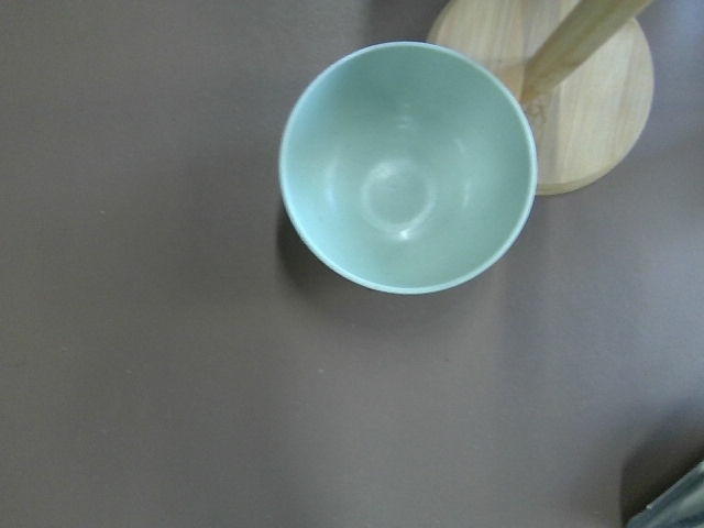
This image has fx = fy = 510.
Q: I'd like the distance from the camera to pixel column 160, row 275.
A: 30.9 cm
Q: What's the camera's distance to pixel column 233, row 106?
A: 32.1 cm
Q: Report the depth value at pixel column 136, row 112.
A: 31.7 cm
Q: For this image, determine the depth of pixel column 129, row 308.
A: 30.7 cm
